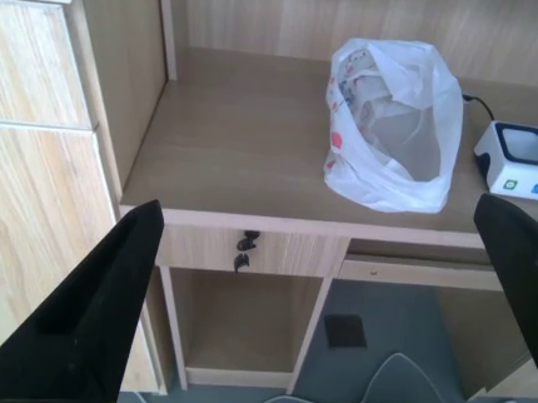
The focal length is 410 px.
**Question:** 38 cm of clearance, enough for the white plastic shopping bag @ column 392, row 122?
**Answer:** yes

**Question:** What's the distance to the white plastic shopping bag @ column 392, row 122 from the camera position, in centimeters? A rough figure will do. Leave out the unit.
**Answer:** 65

